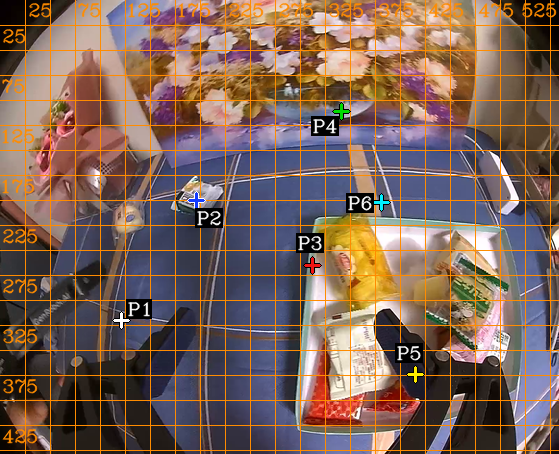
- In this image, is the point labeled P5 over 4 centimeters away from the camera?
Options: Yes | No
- Yes
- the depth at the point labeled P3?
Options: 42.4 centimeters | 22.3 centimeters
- 22.3 centimeters
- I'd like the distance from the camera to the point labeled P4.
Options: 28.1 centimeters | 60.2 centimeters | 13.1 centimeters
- 28.1 centimeters
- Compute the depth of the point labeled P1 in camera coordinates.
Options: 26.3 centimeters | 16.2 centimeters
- 26.3 centimeters
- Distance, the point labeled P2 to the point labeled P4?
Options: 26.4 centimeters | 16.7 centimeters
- 26.4 centimeters
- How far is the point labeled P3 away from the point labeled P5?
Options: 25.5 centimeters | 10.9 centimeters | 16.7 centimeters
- 16.7 centimeters
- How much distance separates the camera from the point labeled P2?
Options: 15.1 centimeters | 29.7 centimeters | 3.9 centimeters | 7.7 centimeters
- 29.7 centimeters
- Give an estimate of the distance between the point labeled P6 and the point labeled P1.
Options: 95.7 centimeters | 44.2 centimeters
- 44.2 centimeters
